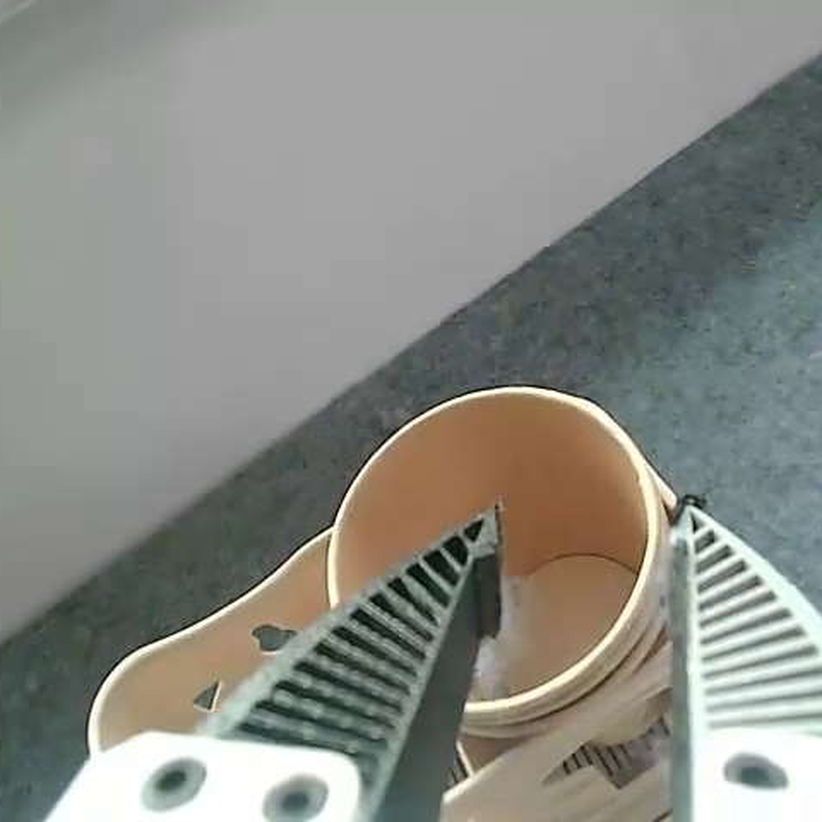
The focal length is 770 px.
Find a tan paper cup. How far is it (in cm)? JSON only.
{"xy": [543, 452], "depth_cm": 19.6}
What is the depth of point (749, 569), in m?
0.111
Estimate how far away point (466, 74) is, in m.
0.378
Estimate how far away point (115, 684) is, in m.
0.191
